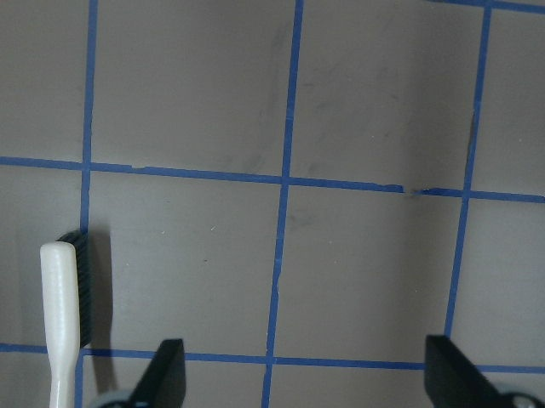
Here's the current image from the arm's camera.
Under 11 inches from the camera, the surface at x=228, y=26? Nope
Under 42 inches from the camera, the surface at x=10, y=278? Yep
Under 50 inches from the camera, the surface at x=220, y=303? Yep
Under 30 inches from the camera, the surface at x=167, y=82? Yep
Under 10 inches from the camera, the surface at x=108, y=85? Nope
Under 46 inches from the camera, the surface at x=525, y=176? Yep
